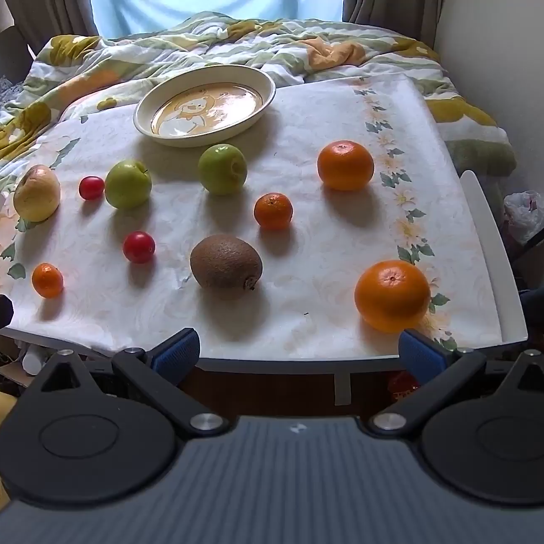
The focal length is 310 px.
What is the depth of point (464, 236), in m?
0.281
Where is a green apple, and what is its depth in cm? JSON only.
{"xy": [221, 165], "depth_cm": 28.1}
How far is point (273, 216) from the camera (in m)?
0.276
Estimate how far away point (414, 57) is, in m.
0.861
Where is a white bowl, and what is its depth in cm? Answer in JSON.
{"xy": [209, 83], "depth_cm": 42.5}
